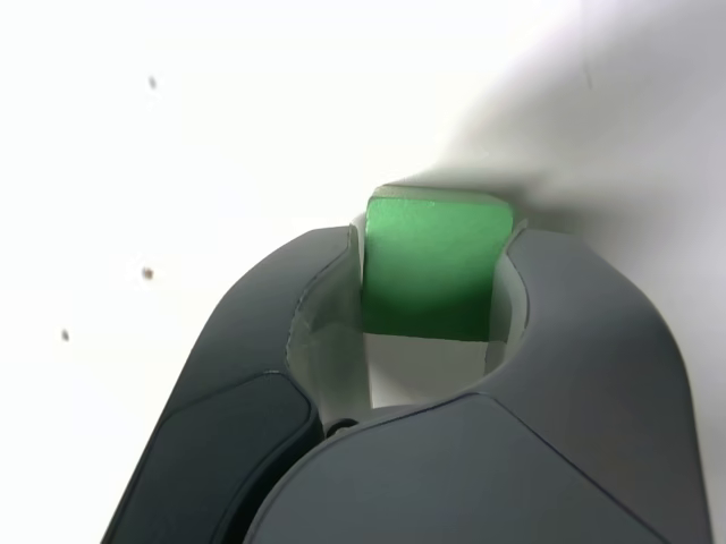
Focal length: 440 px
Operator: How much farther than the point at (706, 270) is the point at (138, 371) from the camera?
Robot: 0.054 metres
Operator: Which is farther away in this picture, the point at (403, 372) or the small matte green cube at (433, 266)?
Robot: The point at (403, 372)
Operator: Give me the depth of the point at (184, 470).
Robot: 0.062 metres
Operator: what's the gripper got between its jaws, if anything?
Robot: a green block
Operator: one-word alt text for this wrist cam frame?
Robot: Gripper
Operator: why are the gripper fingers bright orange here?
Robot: They aren't orange, they're dark grey.
